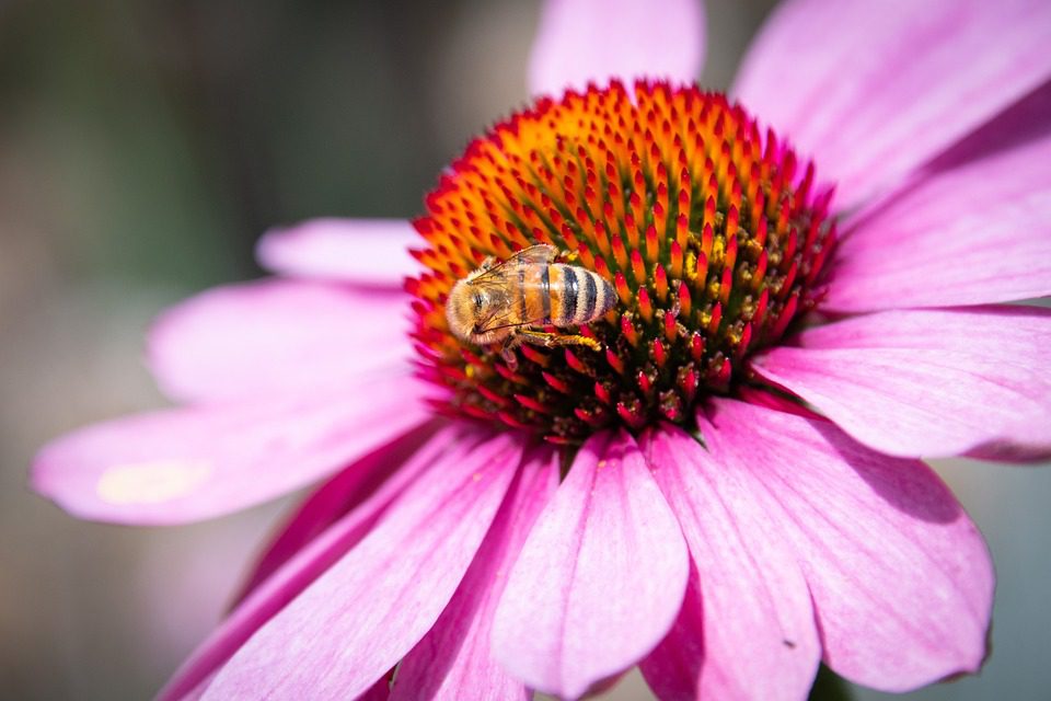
Operator: what is distance of the drooping petal at (219, 452) to the camera
A: 12.3 cm B: 22.4 cm C: 40.7 cm
Robot: A
Operator: what is distance of the honey bee at (527, 301) to the camera
A: 10.4 cm B: 21.3 cm C: 43.5 cm D: 88.8 cm
Robot: A
Operator: what is distance of the orange disc floret to the camera
A: 11.0 cm B: 37.6 cm C: 25.0 cm D: 16.6 cm
Robot: A
Operator: The orange disc floret: how wide?
A: 3.2 cm B: 1.7 cm
Robot: A
Operator: Next: overall length of the honey bee at (527, 301). Give it in cm.
Robot: 1.2 cm
